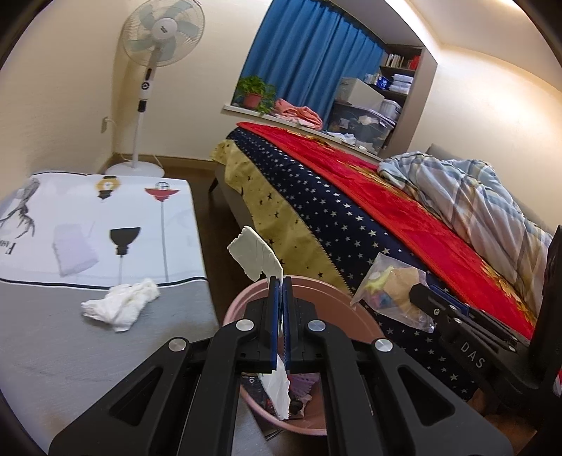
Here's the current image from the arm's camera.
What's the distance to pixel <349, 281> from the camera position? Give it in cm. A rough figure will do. 36 centimeters
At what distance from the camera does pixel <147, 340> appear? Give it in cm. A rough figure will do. 17 centimeters
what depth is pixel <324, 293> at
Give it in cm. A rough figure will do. 36 centimeters
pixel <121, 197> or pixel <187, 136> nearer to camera pixel <121, 197>
